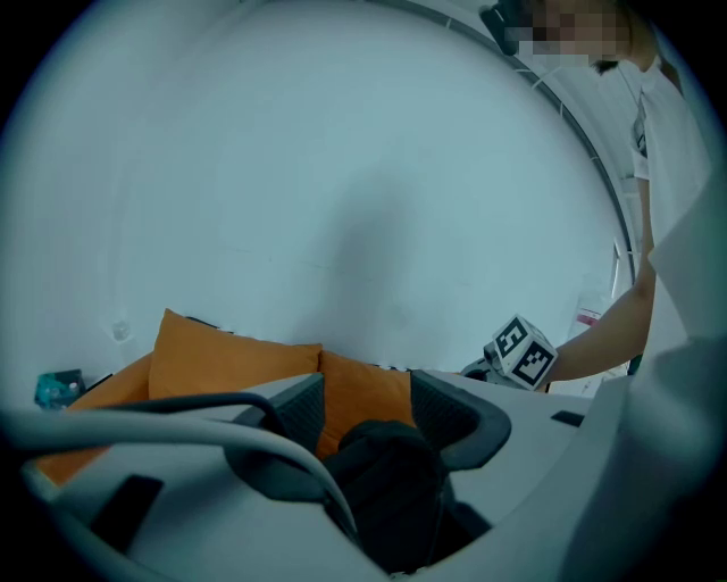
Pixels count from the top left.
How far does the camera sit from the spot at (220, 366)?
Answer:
350 millimetres
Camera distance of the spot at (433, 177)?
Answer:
523 millimetres
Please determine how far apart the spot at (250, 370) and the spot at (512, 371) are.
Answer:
539 millimetres
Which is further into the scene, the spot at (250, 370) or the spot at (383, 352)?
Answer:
The spot at (383, 352)
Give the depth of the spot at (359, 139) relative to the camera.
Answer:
467 millimetres
